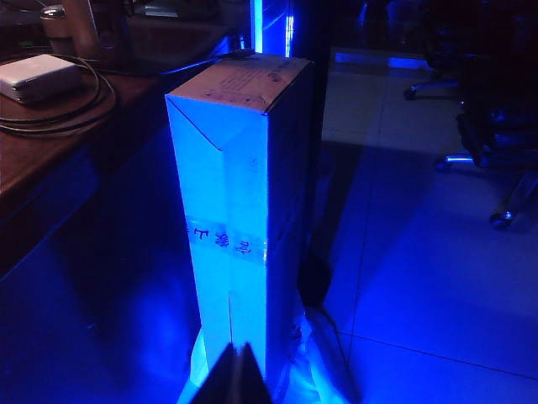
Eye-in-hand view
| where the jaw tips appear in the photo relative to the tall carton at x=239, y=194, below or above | below |
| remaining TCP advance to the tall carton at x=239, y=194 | 313 mm |
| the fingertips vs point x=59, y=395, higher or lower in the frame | higher |
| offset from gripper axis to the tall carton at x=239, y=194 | 36 mm left and 140 mm down |
